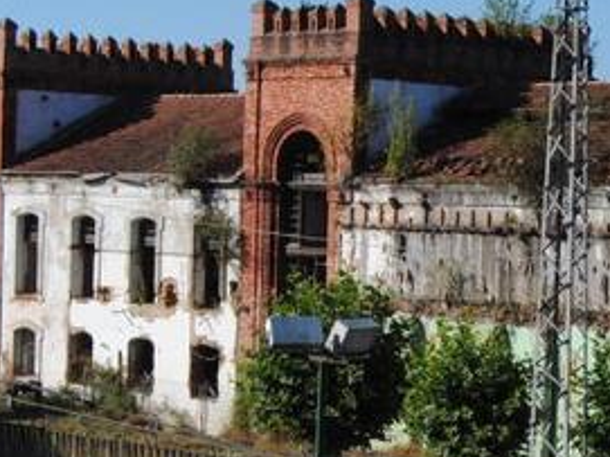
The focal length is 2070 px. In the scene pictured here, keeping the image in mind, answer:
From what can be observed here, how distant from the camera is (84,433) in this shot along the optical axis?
129ft

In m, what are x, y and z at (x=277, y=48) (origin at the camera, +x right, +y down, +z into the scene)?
(-0.60, -4.11, 47.87)

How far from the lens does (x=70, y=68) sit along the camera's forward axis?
186 ft

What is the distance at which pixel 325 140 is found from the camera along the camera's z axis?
46.9 m

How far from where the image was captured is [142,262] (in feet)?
169

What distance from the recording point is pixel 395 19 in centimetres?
4690

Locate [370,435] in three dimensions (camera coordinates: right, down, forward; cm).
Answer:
(121, 384, 3848)

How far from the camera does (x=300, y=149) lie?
1893 inches

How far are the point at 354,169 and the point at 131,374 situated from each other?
9.08 meters

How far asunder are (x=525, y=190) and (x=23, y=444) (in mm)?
11133

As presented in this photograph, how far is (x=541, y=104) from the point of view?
45301 mm

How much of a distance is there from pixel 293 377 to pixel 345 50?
10.8 meters

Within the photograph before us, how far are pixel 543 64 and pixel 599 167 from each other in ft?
28.8

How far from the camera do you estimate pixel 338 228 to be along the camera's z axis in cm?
4631

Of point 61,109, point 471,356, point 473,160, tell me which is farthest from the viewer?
point 61,109

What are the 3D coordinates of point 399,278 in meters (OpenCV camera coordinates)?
(2.04, 1.07, 45.01)

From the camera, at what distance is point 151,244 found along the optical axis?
168ft

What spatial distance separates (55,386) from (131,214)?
16.9 ft

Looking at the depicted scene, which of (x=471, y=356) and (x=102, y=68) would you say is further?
(x=102, y=68)

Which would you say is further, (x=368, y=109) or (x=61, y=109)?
(x=61, y=109)

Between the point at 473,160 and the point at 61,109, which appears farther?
the point at 61,109

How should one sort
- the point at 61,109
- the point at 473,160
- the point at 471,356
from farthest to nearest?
the point at 61,109, the point at 473,160, the point at 471,356

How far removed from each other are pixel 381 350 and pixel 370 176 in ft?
28.1
